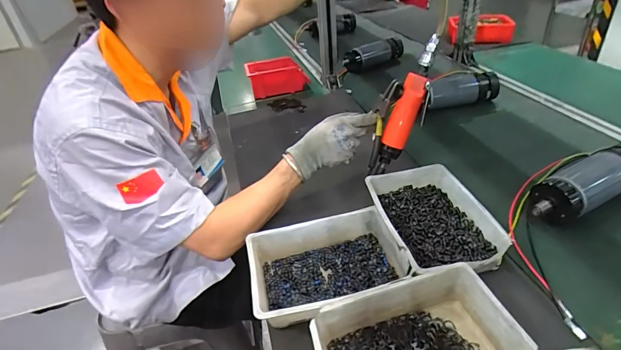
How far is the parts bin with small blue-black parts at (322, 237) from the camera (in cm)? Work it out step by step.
Endpoints: (251, 296), (406, 254)
Physical size ≈ 22.3 cm
Size in pixels = √((406 − 251)² + (296 − 254)²) = 161 px
Focal length ≈ 370 px
Depth = focal length × physical size ÷ size in pixels = 370 × 22.3 ÷ 161 = 51.2 cm
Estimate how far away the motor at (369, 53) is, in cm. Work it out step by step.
Endpoints: (343, 65), (402, 44)
Physical size ≈ 21.1 cm
Size in pixels = √((402 − 343)² + (65 − 44)²) = 63 px
Depth = focal length × physical size ÷ size in pixels = 370 × 21.1 ÷ 63 = 123.9 cm
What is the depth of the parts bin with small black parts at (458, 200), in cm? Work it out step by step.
Endpoints: (365, 179), (511, 245)
Physical size ≈ 24.1 cm
Size in pixels = √((511 − 365)² + (245 − 179)²) = 160 px
Depth = focal length × physical size ÷ size in pixels = 370 × 24.1 ÷ 160 = 55.7 cm
